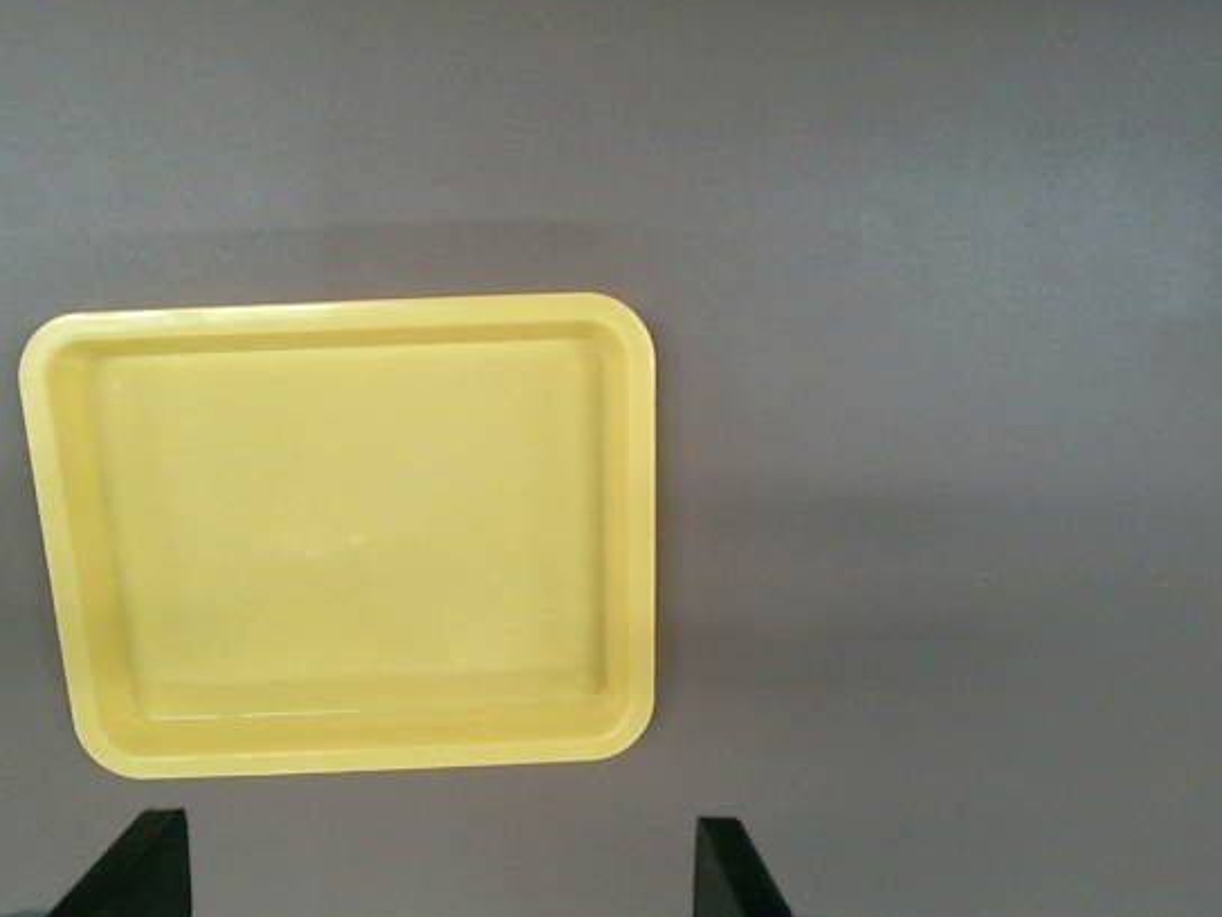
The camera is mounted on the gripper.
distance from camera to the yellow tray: 50.4 cm
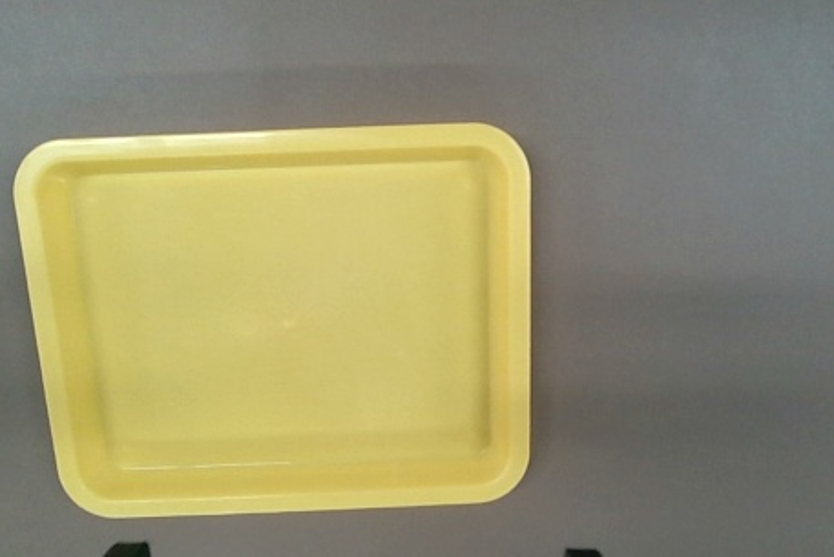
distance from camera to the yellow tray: 50.4 cm
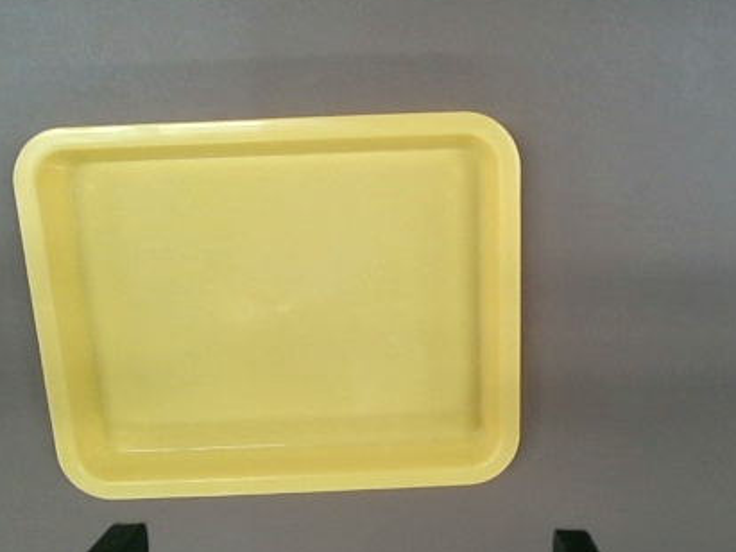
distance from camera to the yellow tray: 50.4 cm
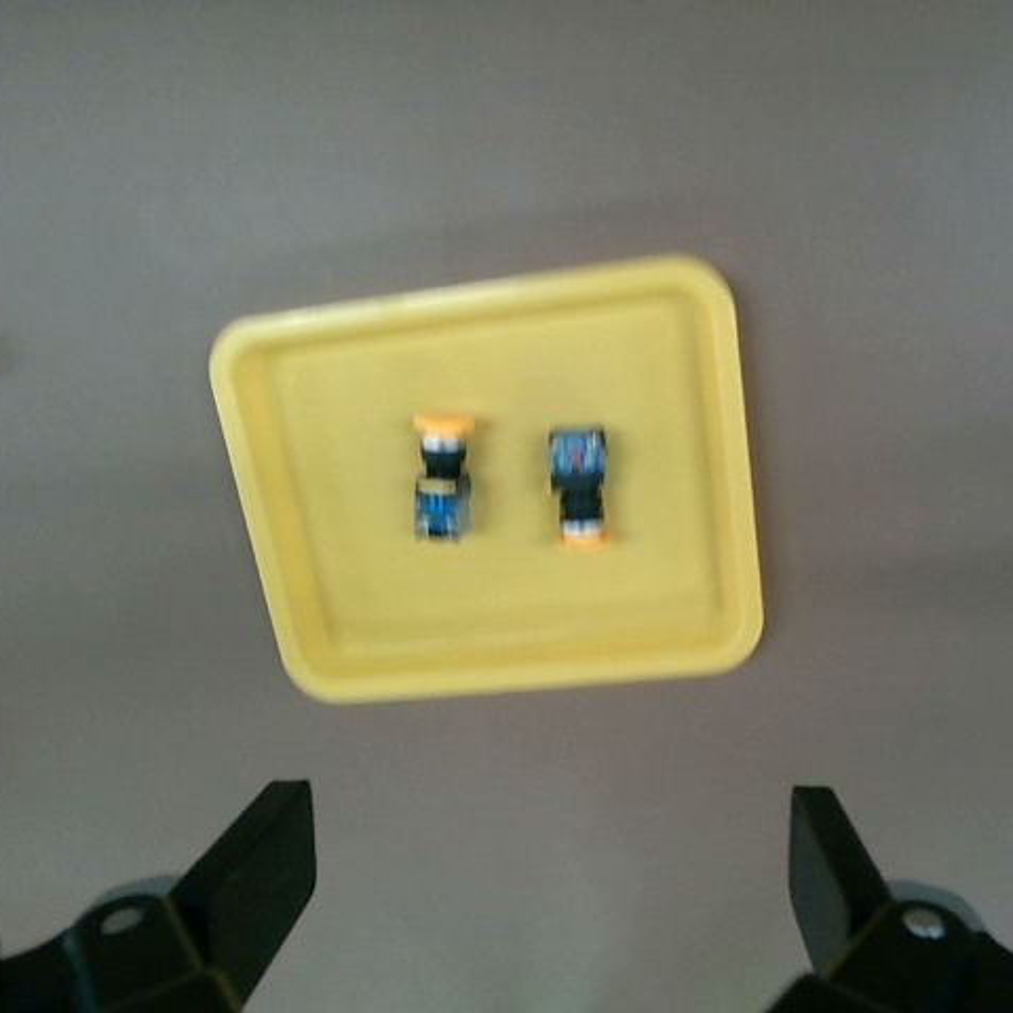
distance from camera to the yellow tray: 58.8 cm
